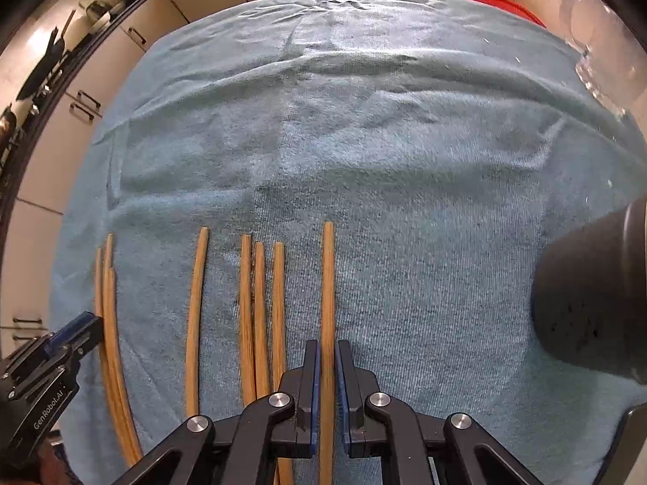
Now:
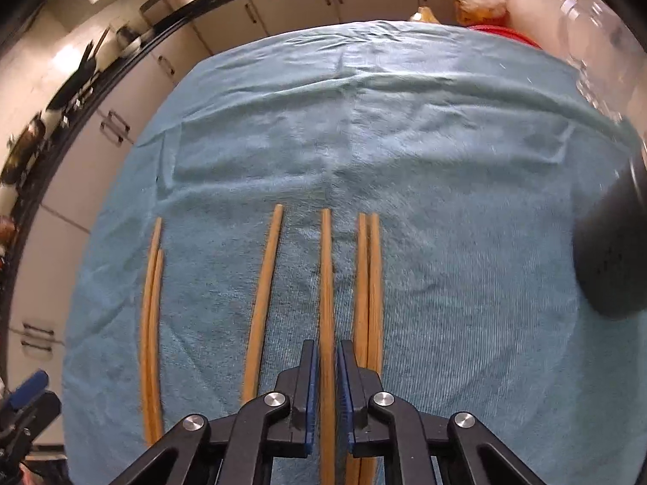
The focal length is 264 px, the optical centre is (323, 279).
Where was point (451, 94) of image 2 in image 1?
[412, 77]
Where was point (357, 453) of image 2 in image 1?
on the gripper
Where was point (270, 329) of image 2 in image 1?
[203, 352]
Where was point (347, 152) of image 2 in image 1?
[275, 161]
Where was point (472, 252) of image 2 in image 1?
[401, 287]
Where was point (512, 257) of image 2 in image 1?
[450, 292]
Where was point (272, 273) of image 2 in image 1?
[200, 300]
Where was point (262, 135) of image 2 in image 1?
[197, 138]
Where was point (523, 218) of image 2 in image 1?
[474, 243]
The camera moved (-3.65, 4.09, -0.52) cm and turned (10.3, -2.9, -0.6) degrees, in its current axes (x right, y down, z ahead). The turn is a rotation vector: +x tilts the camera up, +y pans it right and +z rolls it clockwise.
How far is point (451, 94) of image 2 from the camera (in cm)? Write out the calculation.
Same point in image 1: (412, 77)
Lens distortion: too large to triangulate
Depth by eye ≈ 16.0 cm
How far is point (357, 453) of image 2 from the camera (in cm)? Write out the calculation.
Same point in image 1: it moves with the camera, so can't triangulate
Depth by eye ≈ 6.8 cm
